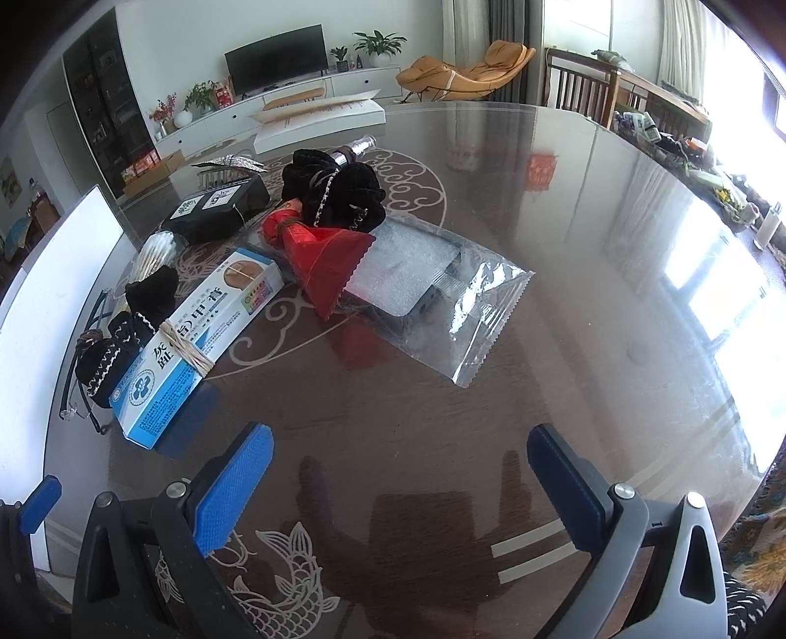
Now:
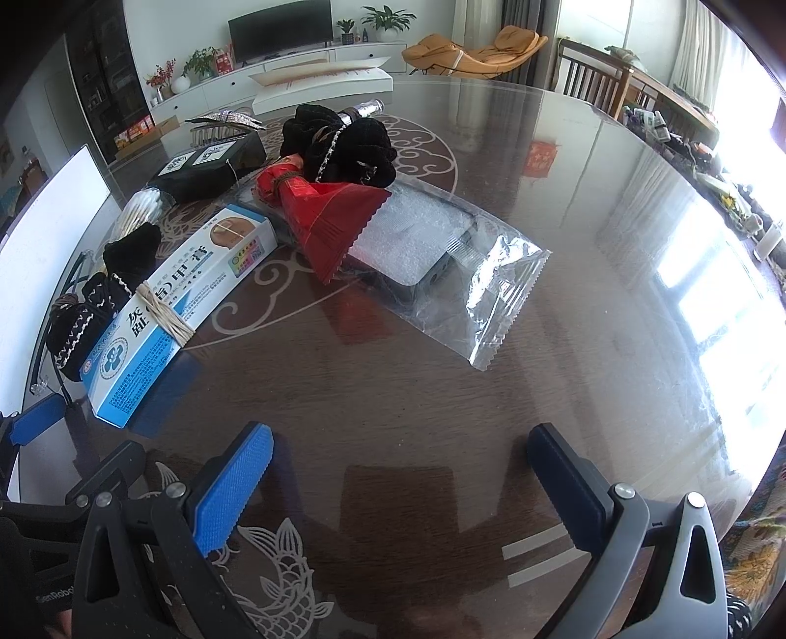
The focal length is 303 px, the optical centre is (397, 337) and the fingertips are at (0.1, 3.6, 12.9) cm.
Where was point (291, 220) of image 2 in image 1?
[293, 263]
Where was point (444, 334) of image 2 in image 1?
[431, 357]
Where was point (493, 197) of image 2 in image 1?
[497, 215]
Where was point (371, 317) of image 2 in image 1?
[368, 345]
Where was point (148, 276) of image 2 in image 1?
[169, 315]
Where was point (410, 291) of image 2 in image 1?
[401, 321]
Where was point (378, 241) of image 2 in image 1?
[372, 277]
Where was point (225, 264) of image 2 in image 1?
[239, 303]
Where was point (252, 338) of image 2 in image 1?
[266, 368]
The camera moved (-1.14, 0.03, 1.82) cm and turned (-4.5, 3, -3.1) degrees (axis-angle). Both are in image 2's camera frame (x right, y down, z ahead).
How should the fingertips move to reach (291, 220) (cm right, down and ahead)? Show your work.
Same point in image 1: (293, 263)
Lens distortion: too large to triangulate
Depth ≈ 12.7 cm
Right of the camera ≈ -4.9 cm
Down from the camera ≈ -5.5 cm
From the fingertips = (right, down, depth) - fingertips = (-4.9, -5.5, 12.7) - (0.1, 3.6, 12.9) = (-5.0, -9.1, -0.2) cm
Would closing now pinch that exact spot? no
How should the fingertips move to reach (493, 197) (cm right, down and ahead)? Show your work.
Same point in image 1: (497, 215)
Lens distortion: too large to triangulate
Depth ≈ 19.4 cm
Right of the camera ≈ 6.9 cm
Down from the camera ≈ -10.1 cm
From the fingertips = (right, down, depth) - fingertips = (6.9, -10.1, 19.4) - (0.1, 3.6, 12.9) = (6.8, -13.7, 6.5) cm
Would closing now pinch that exact spot? no
